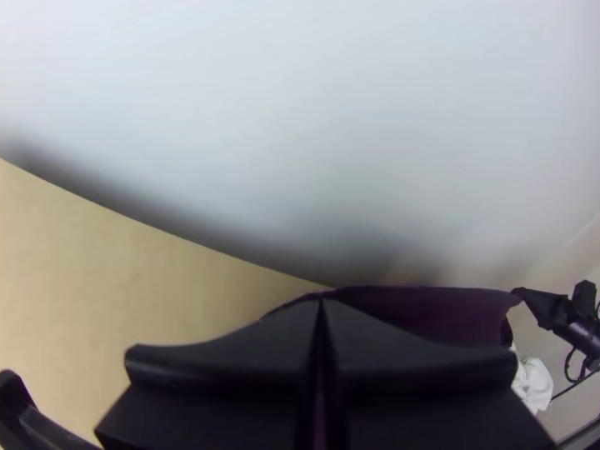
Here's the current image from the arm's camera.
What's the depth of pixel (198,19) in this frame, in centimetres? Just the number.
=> 23.9
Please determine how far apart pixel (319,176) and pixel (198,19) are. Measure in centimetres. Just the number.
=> 26.7
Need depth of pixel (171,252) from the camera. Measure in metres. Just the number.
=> 0.274
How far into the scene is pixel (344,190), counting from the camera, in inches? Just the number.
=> 17.0
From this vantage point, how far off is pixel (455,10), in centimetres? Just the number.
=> 24.5
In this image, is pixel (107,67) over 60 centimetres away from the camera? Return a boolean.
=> false
